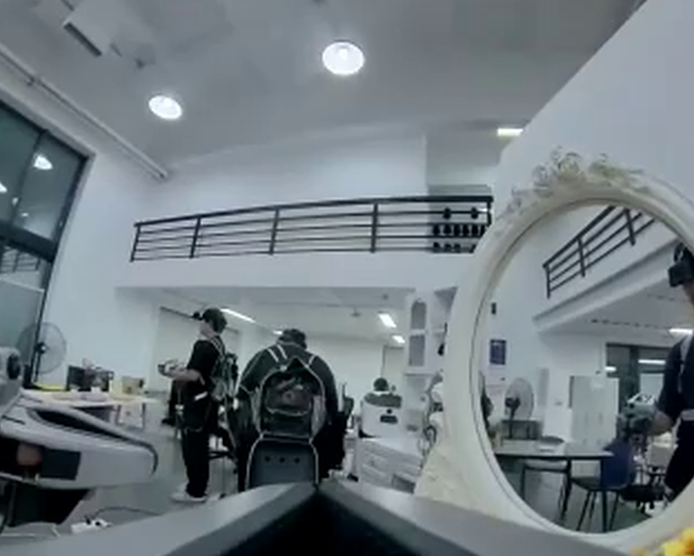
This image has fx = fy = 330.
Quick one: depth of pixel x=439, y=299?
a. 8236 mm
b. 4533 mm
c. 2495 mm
c
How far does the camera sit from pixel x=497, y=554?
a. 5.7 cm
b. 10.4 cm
a
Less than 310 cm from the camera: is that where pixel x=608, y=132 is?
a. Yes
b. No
a
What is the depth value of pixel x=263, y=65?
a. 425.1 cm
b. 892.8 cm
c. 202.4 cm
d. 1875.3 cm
a
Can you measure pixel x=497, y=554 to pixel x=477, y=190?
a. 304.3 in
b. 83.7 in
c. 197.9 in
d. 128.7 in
c
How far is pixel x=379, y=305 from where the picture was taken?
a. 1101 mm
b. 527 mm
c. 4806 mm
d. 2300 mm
c
